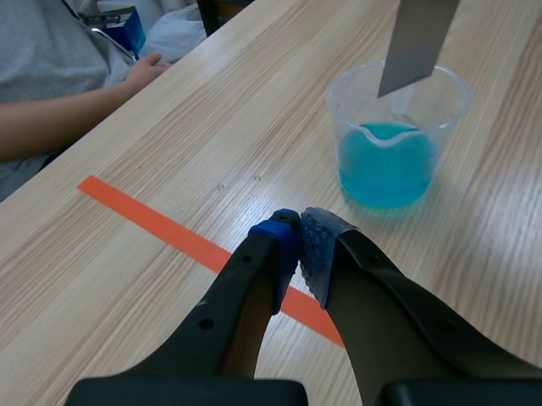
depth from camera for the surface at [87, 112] About 0.561 m.
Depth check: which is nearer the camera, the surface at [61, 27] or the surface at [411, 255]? The surface at [411, 255] is nearer.
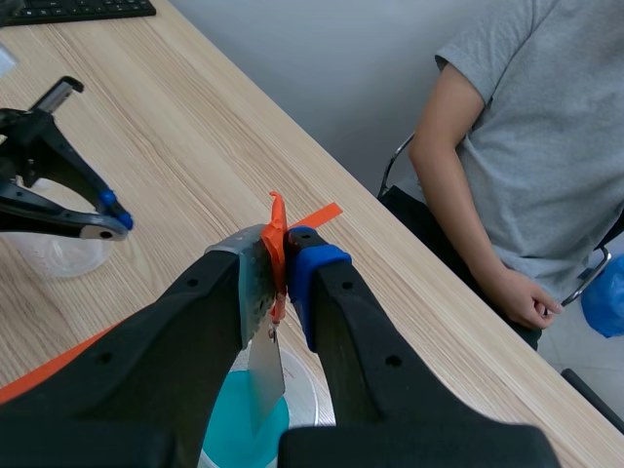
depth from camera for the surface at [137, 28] About 0.627 m.
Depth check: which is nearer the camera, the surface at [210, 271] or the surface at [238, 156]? The surface at [210, 271] is nearer.
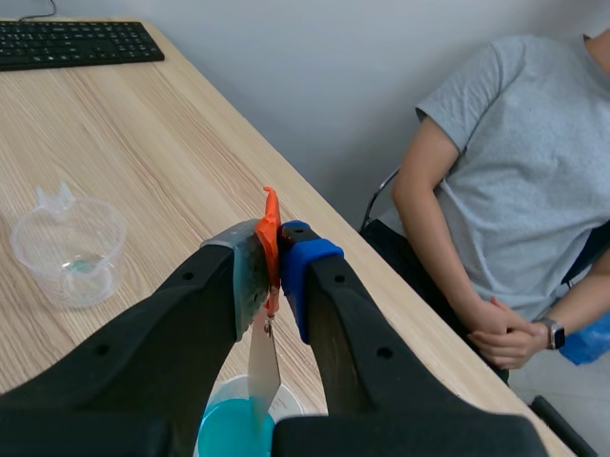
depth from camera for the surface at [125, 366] About 0.060 m.
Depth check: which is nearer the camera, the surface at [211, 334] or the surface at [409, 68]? The surface at [211, 334] is nearer.
